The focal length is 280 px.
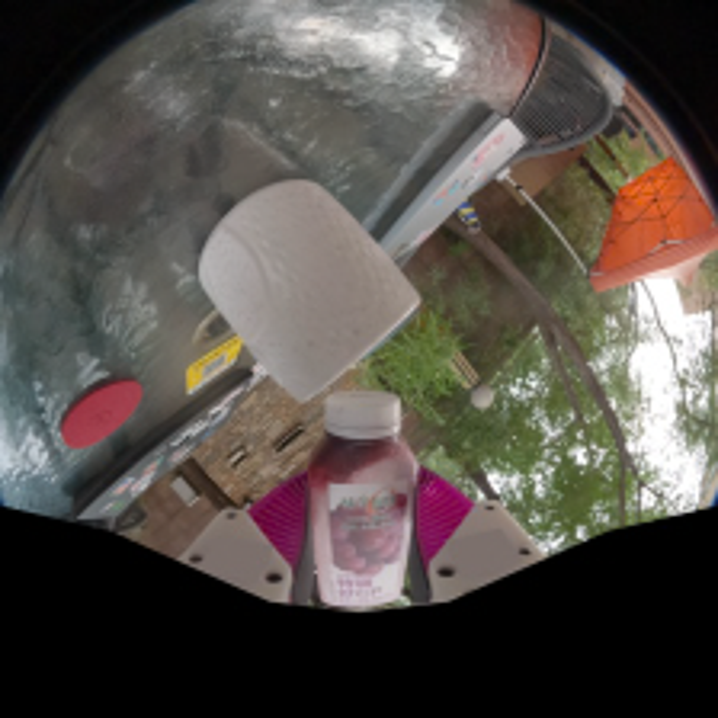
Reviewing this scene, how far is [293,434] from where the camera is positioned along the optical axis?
309.4 centimetres

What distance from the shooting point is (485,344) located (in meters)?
2.94

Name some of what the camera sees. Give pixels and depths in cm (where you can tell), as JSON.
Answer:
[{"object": "white cup", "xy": [309, 283], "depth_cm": 13.0}, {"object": "red tail light", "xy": [104, 411]}, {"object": "small bottle", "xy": [360, 508]}]

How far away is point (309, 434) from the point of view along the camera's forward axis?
3103 mm

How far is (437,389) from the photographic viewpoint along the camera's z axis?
0.49 meters

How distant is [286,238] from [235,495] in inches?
148.57

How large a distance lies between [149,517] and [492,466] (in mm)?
5097

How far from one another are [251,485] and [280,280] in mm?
3596

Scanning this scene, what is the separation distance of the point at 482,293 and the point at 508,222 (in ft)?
3.29

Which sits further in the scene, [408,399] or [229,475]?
[229,475]

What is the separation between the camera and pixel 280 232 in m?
0.13

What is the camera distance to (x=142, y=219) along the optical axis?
8.5 centimetres

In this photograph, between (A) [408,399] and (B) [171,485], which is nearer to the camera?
(A) [408,399]

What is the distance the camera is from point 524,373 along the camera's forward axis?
281.3cm

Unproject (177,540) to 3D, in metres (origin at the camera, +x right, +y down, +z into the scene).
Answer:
(-2.855, 2.859, 2.875)

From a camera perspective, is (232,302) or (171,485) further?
(171,485)

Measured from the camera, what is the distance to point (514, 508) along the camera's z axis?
2.77 m

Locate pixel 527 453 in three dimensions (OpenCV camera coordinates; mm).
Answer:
(1999, 1157, 2778)
